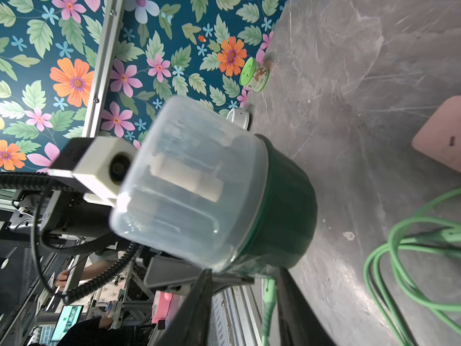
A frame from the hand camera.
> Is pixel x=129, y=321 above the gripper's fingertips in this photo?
No
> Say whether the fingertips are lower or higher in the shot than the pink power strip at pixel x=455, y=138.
Lower
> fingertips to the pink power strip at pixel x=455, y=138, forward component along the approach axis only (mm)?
72 mm
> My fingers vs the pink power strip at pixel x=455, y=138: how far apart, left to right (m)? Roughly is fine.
Right: 0.16 m
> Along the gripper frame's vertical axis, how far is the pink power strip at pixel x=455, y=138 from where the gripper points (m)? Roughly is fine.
Up: 0.04 m
